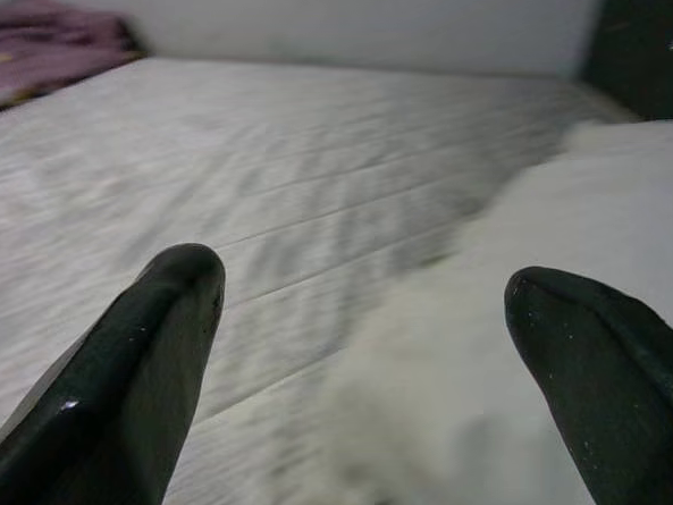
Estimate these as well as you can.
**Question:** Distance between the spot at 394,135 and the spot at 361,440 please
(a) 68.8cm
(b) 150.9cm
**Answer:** (a) 68.8cm

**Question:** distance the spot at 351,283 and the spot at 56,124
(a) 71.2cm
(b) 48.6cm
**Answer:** (a) 71.2cm

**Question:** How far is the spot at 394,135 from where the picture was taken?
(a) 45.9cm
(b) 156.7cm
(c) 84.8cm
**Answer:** (c) 84.8cm

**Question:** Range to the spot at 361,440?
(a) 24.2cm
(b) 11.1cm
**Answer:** (a) 24.2cm

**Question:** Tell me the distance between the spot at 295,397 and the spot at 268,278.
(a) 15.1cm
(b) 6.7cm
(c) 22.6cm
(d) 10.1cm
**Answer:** (a) 15.1cm

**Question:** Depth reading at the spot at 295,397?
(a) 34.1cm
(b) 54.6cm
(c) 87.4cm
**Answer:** (a) 34.1cm

